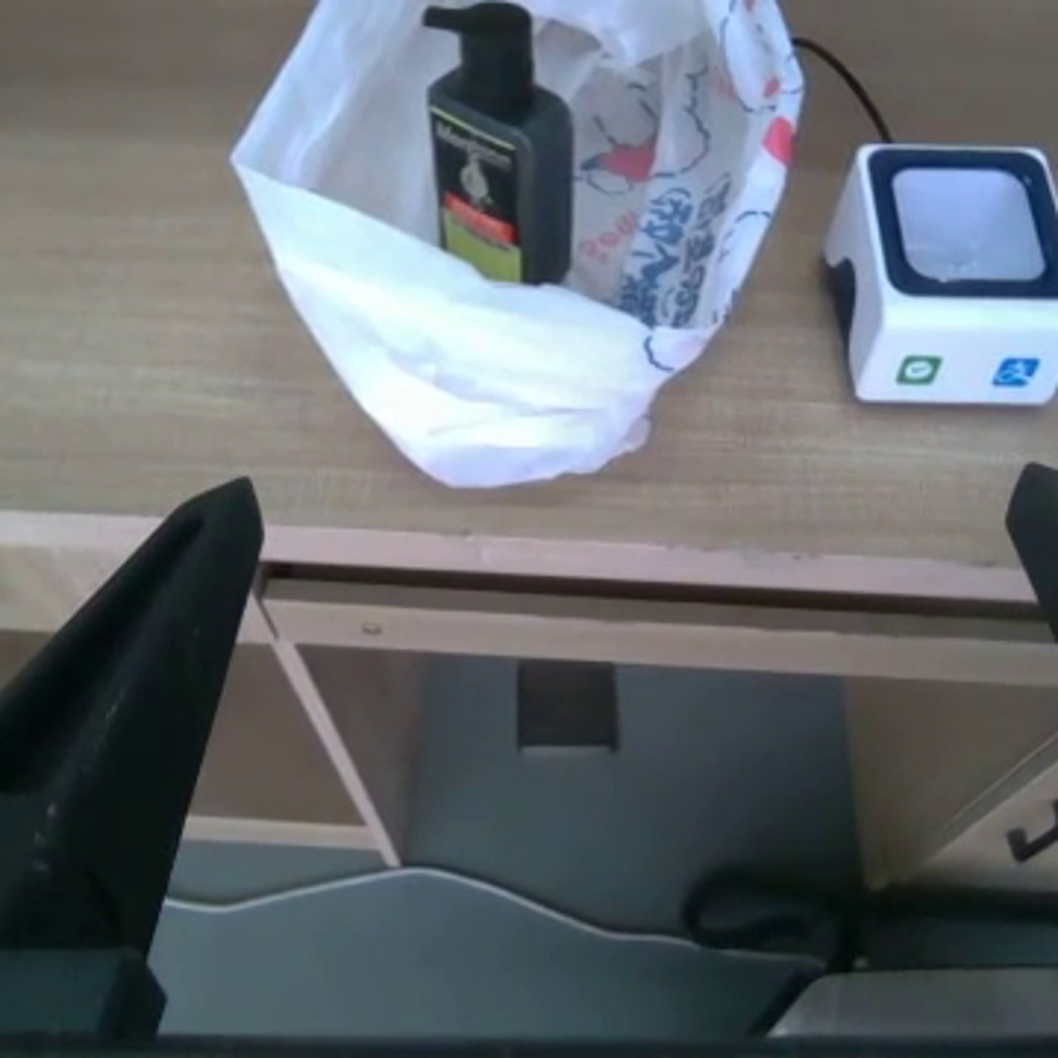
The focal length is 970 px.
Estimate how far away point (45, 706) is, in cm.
9.1
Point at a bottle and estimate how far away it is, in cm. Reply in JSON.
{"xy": [498, 116], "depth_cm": 40.5}
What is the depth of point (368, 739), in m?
0.813
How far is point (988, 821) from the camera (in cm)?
76.5
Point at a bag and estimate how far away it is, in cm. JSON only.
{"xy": [504, 371], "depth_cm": 38.5}
